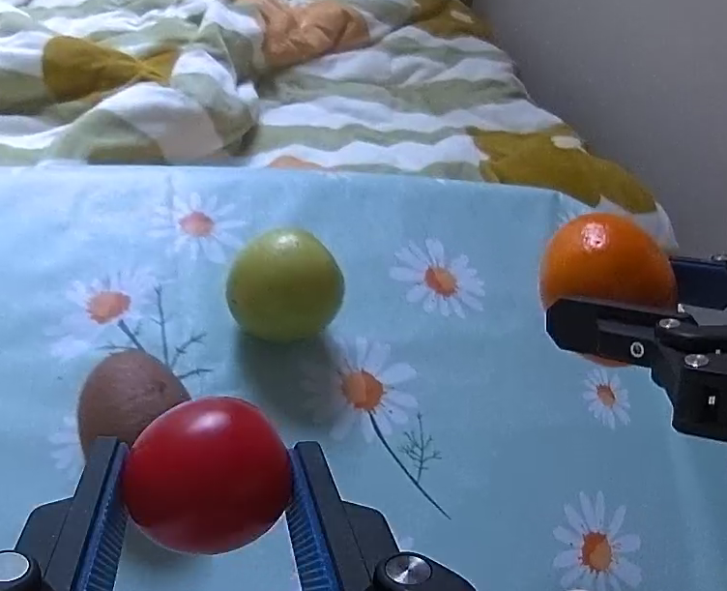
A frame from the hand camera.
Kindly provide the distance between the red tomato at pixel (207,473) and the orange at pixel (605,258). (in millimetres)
159 millimetres
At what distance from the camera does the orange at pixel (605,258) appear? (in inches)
8 inches
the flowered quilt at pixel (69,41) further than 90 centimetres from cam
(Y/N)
N
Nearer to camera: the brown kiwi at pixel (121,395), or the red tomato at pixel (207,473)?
the red tomato
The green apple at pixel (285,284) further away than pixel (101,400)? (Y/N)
Y
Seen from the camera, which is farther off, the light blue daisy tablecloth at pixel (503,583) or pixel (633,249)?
the light blue daisy tablecloth at pixel (503,583)
